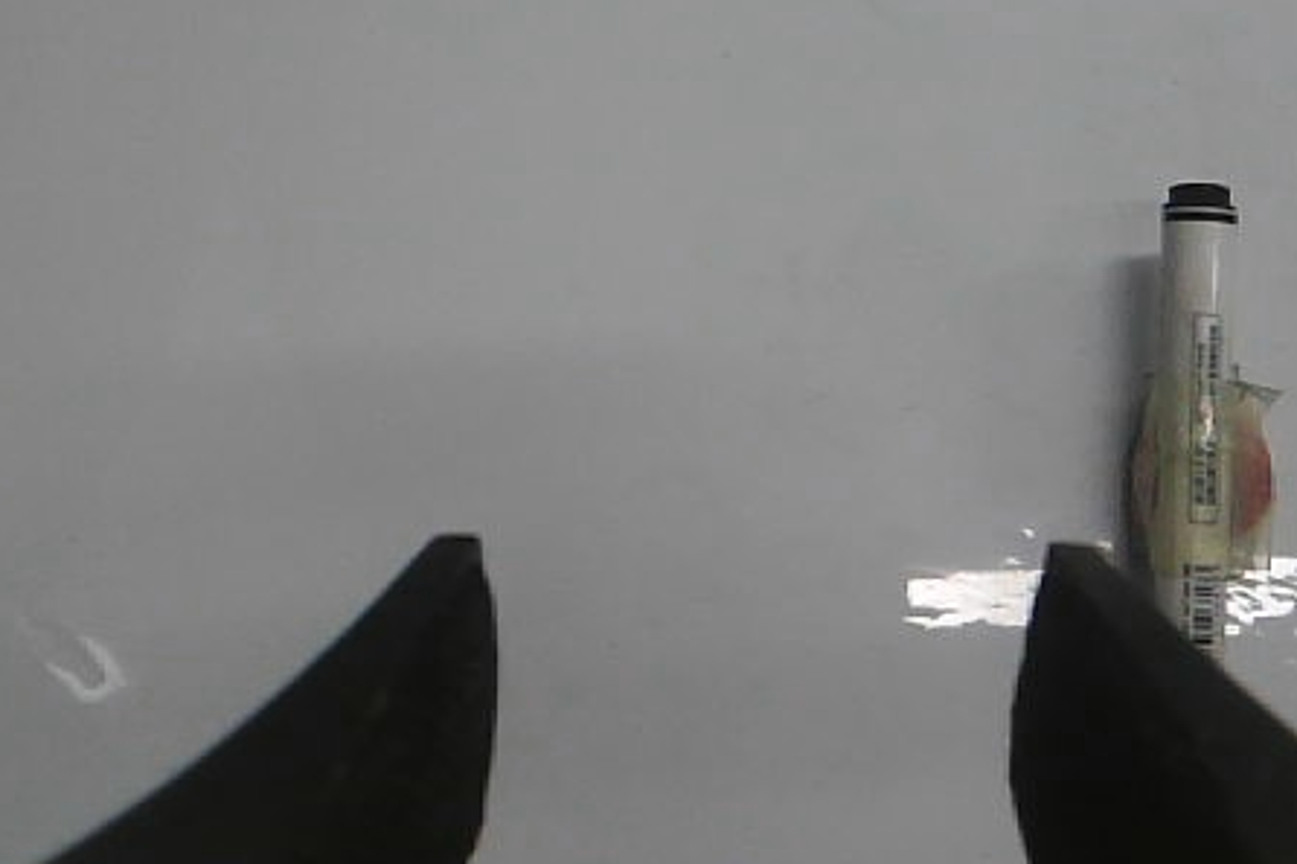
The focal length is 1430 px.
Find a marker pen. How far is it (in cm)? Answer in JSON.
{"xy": [1196, 411], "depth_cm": 30.7}
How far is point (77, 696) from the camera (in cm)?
32.1
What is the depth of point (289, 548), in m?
0.33
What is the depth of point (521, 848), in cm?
31.5
